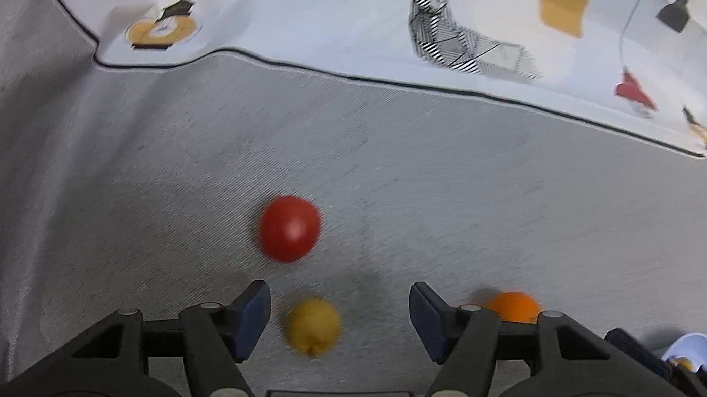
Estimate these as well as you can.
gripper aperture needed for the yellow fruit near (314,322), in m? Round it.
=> 0.03 m
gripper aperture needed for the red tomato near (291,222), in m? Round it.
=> 0.03 m
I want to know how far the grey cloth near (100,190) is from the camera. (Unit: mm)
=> 193 mm
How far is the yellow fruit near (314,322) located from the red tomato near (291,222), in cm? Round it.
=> 5 cm
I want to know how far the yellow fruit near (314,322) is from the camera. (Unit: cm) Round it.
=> 17 cm
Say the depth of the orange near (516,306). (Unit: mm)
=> 185 mm
